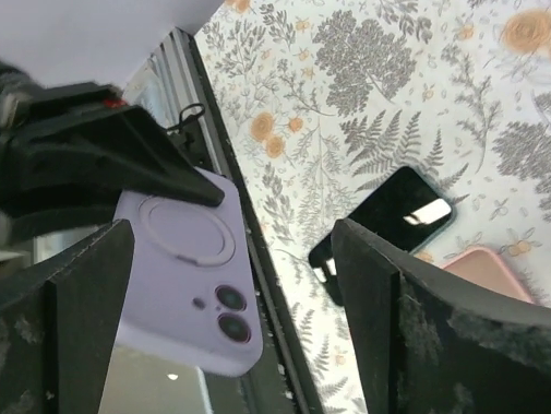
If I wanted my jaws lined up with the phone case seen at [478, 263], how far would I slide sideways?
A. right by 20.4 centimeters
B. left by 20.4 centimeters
A. right by 20.4 centimeters
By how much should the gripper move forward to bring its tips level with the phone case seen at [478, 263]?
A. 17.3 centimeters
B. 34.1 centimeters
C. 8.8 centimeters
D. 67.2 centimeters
C. 8.8 centimeters
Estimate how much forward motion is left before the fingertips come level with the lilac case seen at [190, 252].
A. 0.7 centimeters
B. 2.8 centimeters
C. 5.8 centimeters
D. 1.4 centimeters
B. 2.8 centimeters
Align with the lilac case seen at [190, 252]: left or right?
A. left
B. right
A. left
